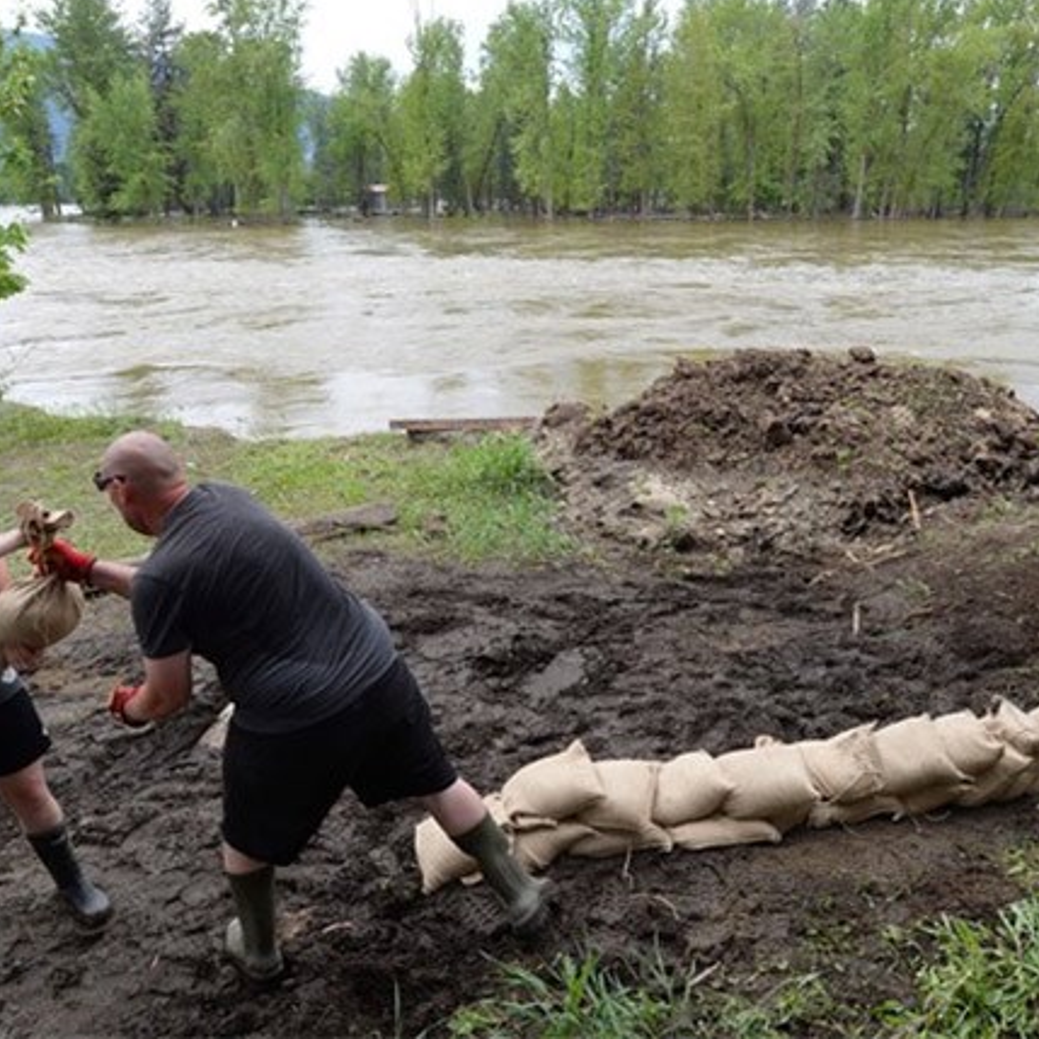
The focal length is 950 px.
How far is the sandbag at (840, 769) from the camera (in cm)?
300.4
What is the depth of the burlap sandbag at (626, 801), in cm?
284.4
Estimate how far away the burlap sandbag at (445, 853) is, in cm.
275.4
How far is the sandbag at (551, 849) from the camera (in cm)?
281.6
